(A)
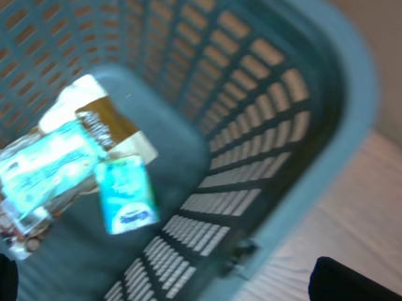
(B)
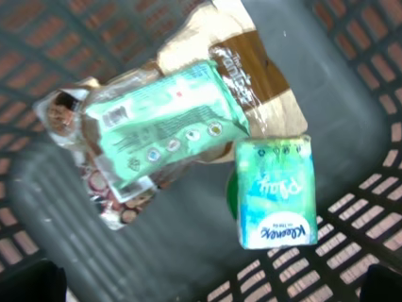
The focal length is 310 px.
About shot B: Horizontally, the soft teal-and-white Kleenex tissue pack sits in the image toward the right.
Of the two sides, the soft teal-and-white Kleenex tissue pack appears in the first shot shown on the left.
